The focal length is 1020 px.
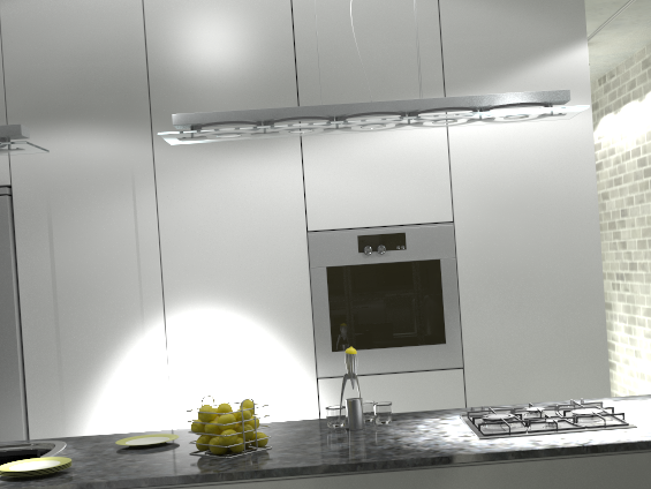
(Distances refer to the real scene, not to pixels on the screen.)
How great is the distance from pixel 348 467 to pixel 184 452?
0.64 meters

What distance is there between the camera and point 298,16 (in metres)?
4.88

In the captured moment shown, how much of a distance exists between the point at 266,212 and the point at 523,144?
1269mm

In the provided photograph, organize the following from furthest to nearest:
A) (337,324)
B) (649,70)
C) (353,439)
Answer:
(649,70) > (337,324) > (353,439)

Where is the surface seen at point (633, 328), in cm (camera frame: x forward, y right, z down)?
(816, 249, 68)

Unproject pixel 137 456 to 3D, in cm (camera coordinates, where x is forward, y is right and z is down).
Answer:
(333, -61, 69)

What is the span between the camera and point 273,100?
16.0ft

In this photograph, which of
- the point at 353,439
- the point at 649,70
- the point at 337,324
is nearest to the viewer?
the point at 353,439

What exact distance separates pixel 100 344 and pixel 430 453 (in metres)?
2.32

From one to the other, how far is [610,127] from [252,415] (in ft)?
19.6

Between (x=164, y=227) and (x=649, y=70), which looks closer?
(x=164, y=227)

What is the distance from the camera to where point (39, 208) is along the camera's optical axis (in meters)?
4.87

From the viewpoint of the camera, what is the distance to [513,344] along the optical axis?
15.9 ft

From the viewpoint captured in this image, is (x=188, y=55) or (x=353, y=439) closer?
(x=353, y=439)

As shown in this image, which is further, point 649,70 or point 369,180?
point 649,70

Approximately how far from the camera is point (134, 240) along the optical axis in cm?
487

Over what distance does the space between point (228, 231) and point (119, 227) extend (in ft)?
1.69

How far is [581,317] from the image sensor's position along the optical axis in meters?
4.85

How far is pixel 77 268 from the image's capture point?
4869 millimetres

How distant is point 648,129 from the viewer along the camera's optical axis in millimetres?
7467

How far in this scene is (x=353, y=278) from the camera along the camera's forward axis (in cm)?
485

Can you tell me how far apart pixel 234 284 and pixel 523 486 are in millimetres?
2225

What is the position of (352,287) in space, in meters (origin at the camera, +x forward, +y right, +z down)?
(4.85, 0.13, 0.21)
